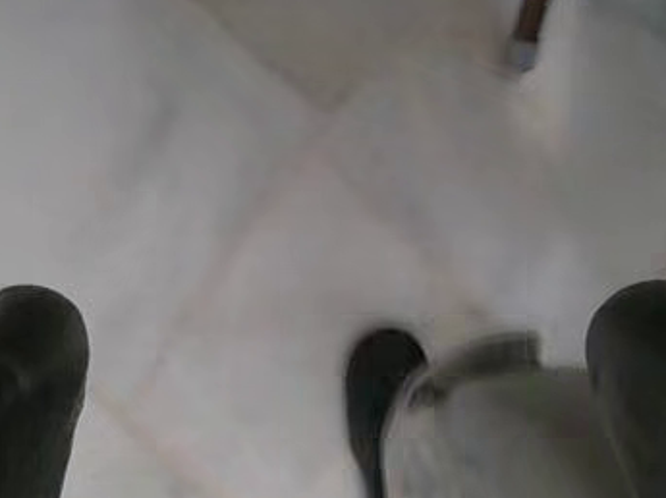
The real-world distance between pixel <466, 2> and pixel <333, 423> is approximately 335 millimeters.
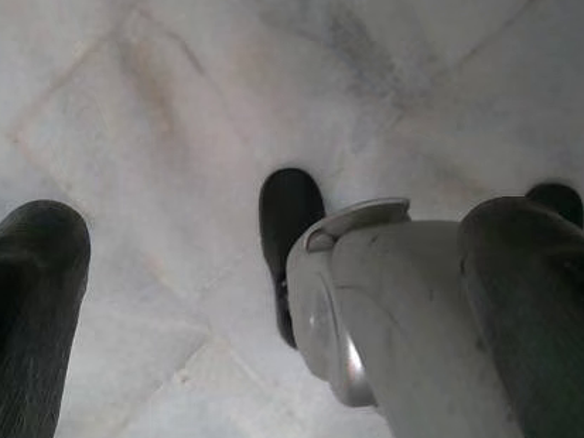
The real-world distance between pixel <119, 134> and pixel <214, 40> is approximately 138 millimeters.
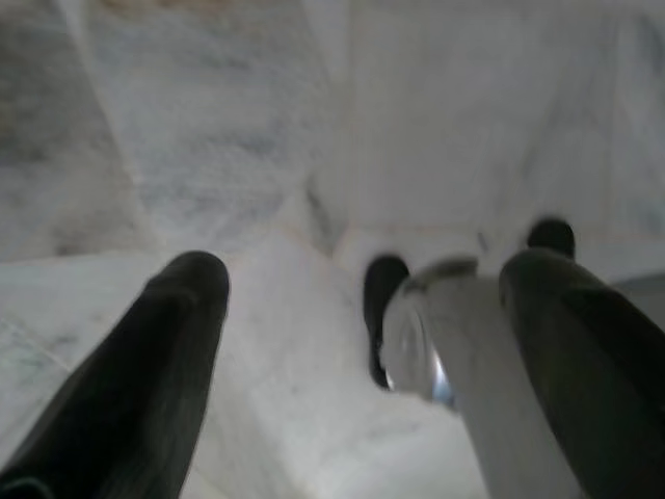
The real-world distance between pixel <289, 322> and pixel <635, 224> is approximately 514 millimeters.
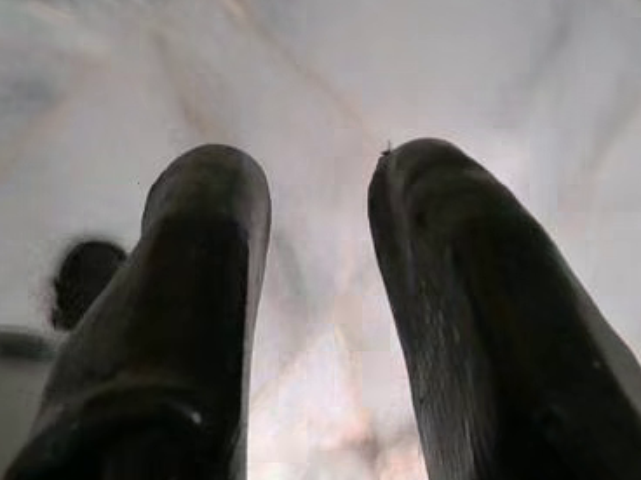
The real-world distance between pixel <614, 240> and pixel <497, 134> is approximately 159 millimeters.
